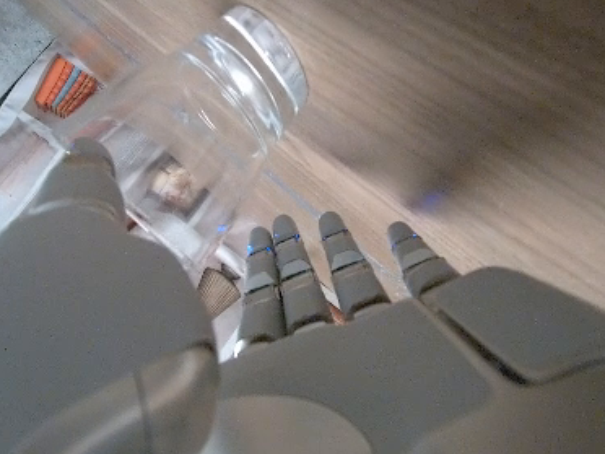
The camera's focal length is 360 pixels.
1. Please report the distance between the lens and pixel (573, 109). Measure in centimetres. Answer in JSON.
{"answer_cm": 11}
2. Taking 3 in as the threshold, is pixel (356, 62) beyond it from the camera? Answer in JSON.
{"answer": true}
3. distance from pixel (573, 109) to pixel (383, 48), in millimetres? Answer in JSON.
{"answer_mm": 64}
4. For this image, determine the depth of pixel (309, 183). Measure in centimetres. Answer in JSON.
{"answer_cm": 30}
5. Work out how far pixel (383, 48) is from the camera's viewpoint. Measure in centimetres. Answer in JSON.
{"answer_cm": 14}
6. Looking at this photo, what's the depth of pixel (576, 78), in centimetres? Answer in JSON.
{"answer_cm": 11}
